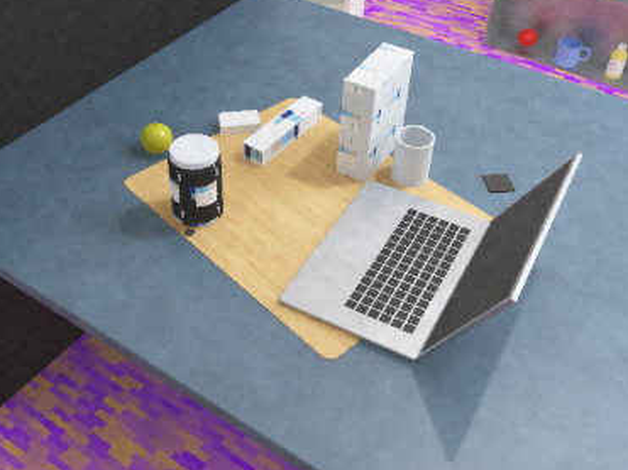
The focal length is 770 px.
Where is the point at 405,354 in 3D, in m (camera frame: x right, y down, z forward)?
(0.131, 0.171, 1.129)

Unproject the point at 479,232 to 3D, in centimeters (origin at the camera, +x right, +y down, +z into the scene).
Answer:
(27.9, -0.5, 132.7)

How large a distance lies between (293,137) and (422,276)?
42.5cm

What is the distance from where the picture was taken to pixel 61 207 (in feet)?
4.41

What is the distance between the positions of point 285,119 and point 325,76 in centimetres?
24.7

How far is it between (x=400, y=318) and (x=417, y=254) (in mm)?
146

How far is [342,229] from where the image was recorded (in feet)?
4.32

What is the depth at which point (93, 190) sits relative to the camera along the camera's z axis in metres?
1.38

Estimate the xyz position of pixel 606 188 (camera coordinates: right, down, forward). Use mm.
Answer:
(532, -86, 1452)

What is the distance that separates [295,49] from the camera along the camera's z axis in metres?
1.78

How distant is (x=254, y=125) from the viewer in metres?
1.52

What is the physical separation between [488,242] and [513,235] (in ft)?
0.32

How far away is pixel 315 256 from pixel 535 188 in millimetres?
364

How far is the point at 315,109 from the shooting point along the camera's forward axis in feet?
5.03

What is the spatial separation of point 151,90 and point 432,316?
0.82 m

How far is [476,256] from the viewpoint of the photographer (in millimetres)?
1253

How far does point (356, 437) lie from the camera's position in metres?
1.04

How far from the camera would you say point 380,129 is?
1389mm
